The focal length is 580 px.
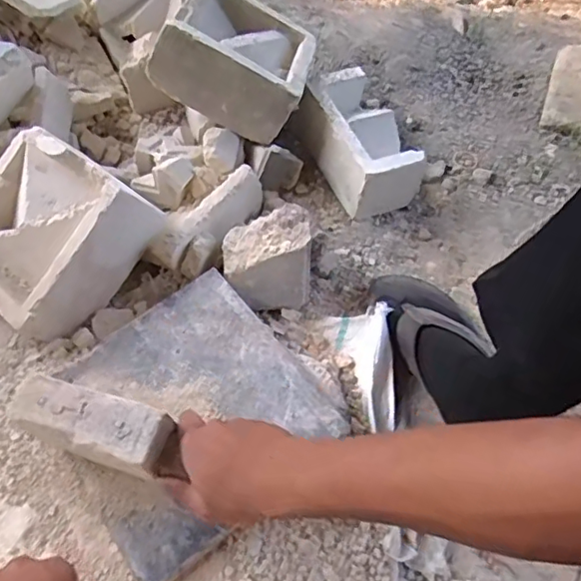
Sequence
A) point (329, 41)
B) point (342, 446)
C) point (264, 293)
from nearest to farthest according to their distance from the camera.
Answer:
point (342, 446) < point (264, 293) < point (329, 41)

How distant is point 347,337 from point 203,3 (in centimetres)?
51.4

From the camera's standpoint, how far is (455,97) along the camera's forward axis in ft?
3.180

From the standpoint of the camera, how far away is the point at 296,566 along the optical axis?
0.567m

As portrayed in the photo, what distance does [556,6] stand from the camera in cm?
143.9

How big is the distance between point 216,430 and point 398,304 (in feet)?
1.038

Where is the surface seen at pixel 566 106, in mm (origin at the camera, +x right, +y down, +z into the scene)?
(430, -288, 907)

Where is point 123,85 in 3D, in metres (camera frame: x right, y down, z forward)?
(-0.276, -0.339, 0.935)

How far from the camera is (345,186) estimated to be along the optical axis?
2.726ft

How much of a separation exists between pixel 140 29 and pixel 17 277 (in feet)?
1.672

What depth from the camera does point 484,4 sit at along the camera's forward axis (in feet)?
4.331

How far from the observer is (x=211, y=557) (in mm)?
560

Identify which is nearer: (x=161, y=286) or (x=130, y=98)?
(x=161, y=286)

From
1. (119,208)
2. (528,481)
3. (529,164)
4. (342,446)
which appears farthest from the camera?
(529,164)

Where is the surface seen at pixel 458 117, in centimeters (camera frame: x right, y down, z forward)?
(27.3, -28.1, 93.9)

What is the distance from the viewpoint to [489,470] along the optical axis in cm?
32.8

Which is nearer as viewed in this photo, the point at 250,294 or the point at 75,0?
the point at 250,294

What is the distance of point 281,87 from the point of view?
75.9 centimetres

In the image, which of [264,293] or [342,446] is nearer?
[342,446]

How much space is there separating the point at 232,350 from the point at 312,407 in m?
0.109

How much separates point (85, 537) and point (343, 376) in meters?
0.325

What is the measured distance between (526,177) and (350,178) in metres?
0.280

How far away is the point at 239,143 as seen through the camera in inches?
32.57
